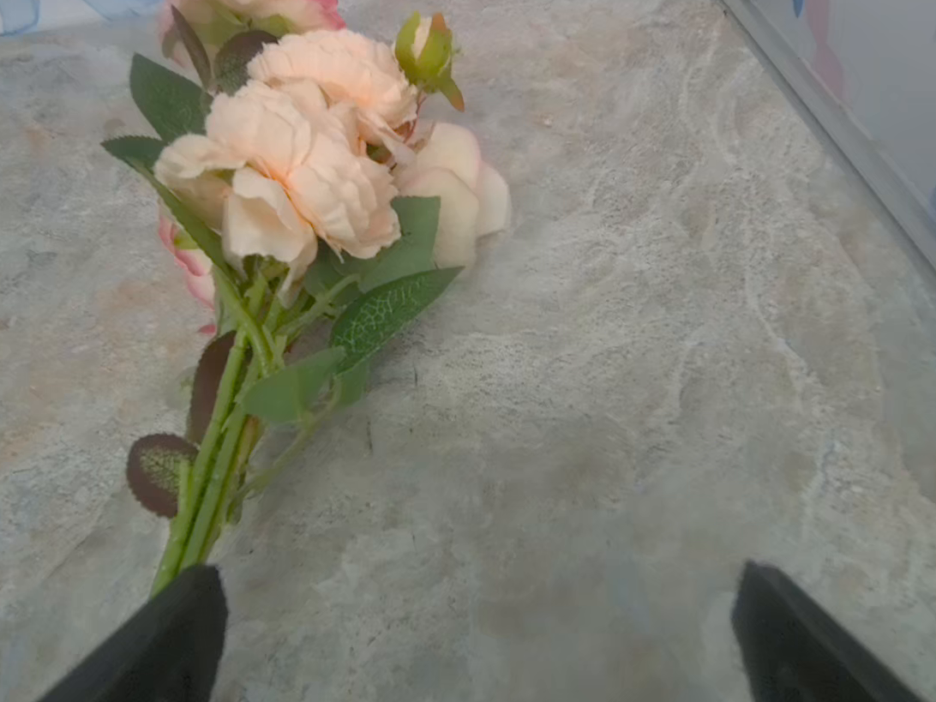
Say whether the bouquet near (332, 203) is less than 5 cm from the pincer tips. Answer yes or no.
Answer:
no
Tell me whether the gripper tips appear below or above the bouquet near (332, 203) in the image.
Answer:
below
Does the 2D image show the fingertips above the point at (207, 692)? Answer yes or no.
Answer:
yes
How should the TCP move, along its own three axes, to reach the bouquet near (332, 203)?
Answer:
left 5.1 cm, up 2.5 cm and forward 10.7 cm
